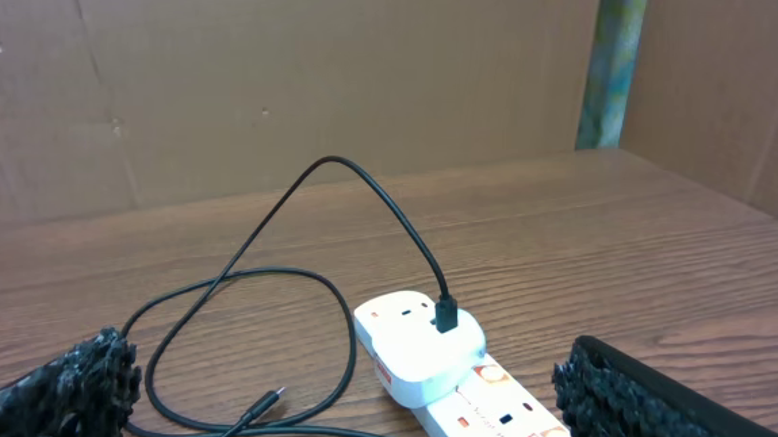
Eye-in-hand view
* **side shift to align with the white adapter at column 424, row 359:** 4.0 centimetres to the right
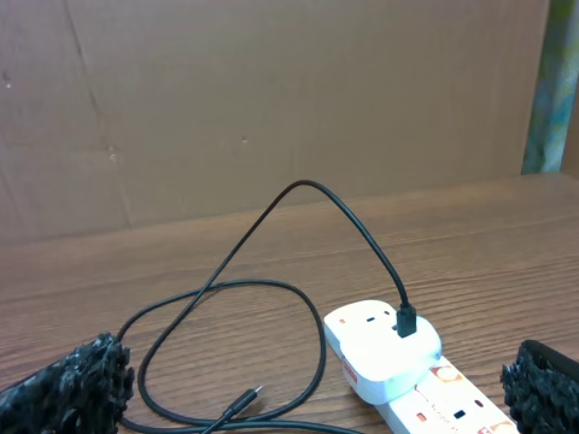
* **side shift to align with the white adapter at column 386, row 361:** 4.0 centimetres to the right
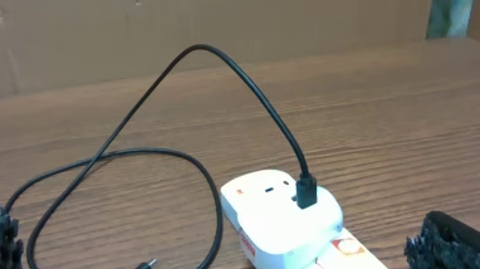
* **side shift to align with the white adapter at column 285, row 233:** 4.0 centimetres to the right
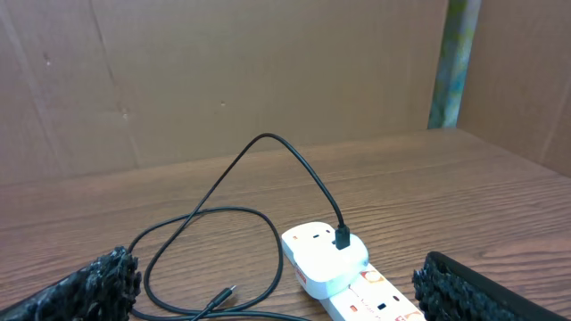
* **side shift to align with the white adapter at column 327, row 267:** 4.0 centimetres to the right
